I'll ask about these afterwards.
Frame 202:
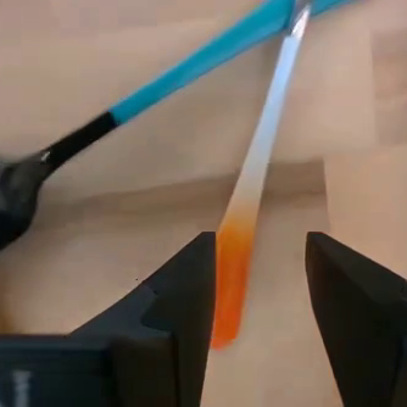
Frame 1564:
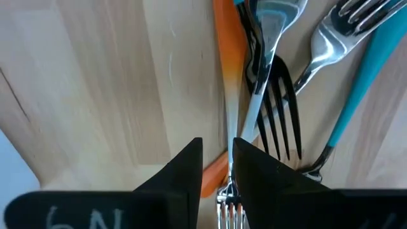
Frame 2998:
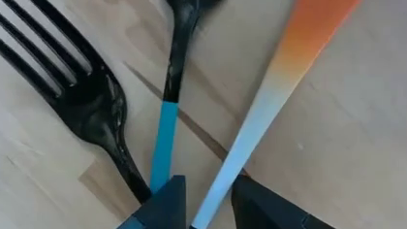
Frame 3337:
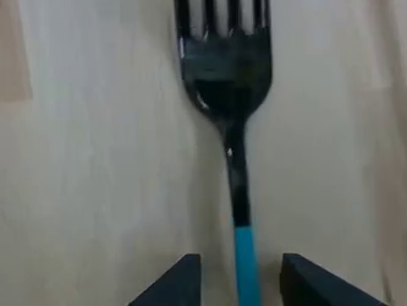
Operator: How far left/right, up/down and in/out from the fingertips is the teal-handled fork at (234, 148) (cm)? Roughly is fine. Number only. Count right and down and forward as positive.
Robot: 0, -3, 1
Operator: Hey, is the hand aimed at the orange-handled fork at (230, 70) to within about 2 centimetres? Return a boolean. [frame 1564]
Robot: False
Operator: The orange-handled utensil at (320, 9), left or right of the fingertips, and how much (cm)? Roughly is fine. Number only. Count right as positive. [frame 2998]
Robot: 3
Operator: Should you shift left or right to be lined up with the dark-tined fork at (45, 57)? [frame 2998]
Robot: left
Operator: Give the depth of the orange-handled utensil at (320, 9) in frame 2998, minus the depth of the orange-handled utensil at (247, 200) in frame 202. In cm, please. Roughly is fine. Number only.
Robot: -3
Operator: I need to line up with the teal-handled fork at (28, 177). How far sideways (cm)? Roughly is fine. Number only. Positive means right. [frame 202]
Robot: -7
